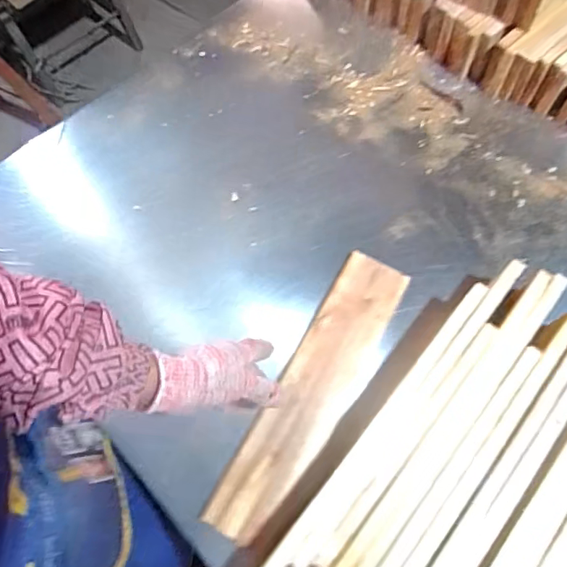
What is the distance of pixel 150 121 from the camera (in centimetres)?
77.0

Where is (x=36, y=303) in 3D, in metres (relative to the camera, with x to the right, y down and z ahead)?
(-0.199, 0.016, 0.401)

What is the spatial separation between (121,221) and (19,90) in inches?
46.52

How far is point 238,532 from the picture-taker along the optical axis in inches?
20.41

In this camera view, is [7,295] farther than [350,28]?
No

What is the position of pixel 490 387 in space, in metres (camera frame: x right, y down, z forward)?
(0.216, 0.108, 0.520)

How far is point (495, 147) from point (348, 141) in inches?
8.44

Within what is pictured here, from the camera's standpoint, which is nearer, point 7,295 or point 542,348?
point 7,295

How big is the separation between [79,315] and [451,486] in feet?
1.254

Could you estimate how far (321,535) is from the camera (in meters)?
0.468

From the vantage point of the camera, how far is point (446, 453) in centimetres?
49.7

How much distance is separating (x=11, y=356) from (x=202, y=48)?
63.2 cm

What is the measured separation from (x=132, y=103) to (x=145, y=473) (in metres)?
0.547

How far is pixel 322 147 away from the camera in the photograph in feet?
2.402

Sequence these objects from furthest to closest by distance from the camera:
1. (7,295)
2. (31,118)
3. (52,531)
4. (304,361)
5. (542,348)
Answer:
1. (31,118)
2. (304,361)
3. (542,348)
4. (52,531)
5. (7,295)

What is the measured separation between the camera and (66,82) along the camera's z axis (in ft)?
5.401

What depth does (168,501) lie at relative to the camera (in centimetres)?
56.2

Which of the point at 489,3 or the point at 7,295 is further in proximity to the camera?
the point at 489,3

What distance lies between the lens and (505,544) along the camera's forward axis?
461 millimetres

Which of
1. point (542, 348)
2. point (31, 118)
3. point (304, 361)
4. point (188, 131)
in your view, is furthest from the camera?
point (31, 118)

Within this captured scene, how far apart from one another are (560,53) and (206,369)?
2.115ft

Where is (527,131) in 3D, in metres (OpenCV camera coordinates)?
(0.361, -0.224, 0.738)

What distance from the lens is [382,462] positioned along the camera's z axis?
50.1 centimetres
